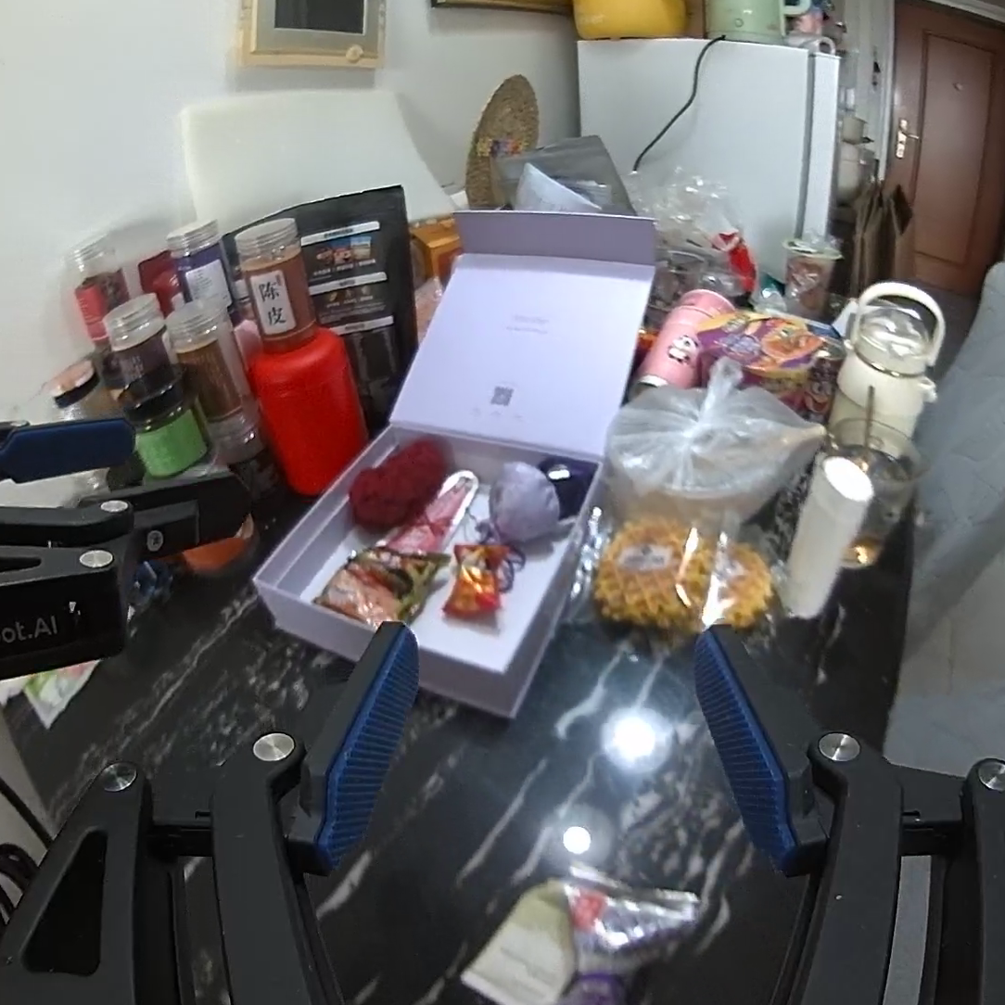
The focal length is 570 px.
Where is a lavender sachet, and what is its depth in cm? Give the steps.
Position in the image: (523, 502)
Edges: (505, 465), (537, 539)
Apparent size = sqrt((537 - 505)^2 + (539 - 465)^2) = 81 px
True size: about 6.7 cm
Distance = focal length * true size / apparent size = 570 * 6.7 / 81 = 47.1 cm
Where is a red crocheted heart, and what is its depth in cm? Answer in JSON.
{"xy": [395, 484], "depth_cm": 48.1}
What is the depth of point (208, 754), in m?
0.335
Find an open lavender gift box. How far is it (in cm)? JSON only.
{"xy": [310, 614], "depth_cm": 38.6}
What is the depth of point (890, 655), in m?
0.383
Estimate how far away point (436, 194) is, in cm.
70.0
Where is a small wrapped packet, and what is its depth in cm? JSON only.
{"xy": [588, 952], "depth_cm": 20.6}
